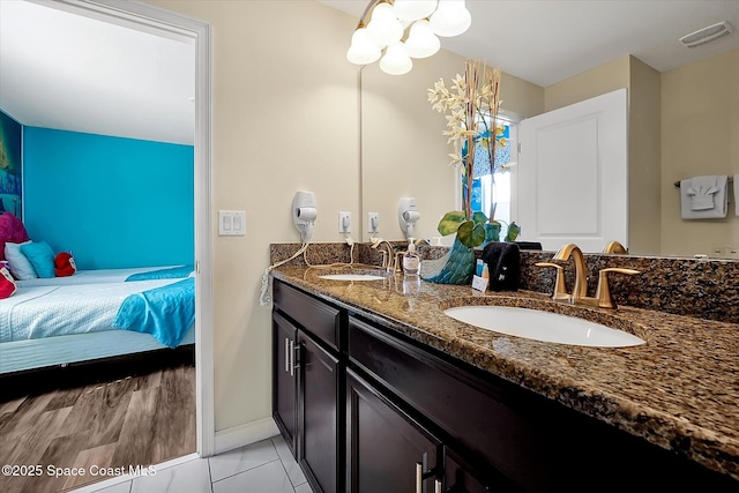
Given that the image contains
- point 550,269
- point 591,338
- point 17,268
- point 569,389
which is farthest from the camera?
point 17,268

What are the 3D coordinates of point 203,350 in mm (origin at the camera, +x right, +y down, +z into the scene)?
(-758, 475, 1513)

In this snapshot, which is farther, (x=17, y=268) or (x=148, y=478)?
(x=17, y=268)

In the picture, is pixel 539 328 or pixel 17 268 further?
pixel 17 268

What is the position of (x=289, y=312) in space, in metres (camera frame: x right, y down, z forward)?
(-0.34, 0.28, 1.39)

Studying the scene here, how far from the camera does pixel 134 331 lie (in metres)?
2.44

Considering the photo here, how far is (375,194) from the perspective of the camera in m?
1.85

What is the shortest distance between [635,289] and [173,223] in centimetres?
511

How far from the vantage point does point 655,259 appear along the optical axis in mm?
781

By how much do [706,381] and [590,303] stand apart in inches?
18.1

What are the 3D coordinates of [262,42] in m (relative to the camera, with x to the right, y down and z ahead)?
(-0.52, -1.00, 1.61)

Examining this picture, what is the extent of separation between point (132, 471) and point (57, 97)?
335cm

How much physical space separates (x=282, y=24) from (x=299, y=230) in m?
1.03

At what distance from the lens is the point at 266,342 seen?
1.66 meters

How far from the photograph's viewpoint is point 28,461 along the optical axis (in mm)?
1512

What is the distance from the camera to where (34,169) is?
377 centimetres

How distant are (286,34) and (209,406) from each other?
1.85 m

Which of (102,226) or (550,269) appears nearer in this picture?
(550,269)

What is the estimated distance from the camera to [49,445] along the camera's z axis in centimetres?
163

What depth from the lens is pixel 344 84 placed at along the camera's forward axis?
1835 mm

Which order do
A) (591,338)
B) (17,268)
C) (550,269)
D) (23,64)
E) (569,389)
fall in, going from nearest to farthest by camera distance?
(569,389) → (591,338) → (550,269) → (23,64) → (17,268)

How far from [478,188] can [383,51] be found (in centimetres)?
106

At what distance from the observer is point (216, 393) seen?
155 cm
